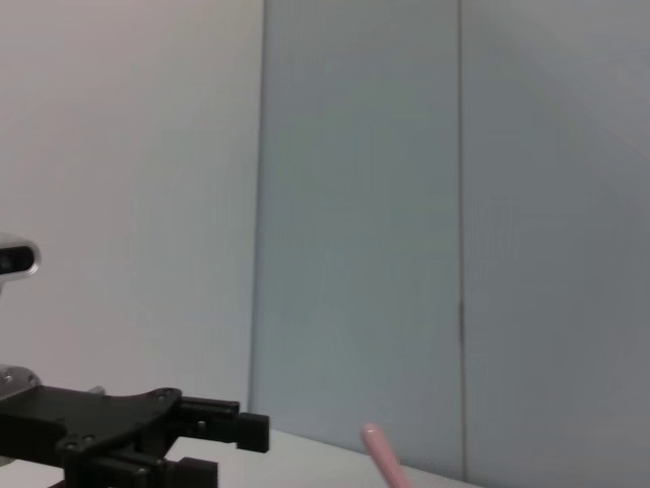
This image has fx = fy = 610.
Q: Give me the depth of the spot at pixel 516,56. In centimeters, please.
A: 69.6
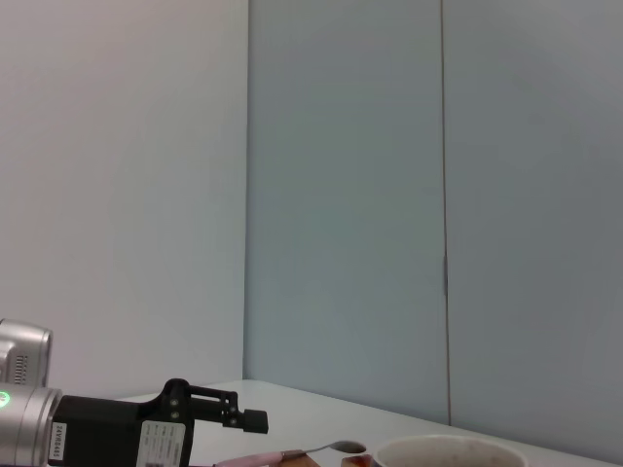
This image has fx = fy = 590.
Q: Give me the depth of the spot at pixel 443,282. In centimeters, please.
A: 72.5
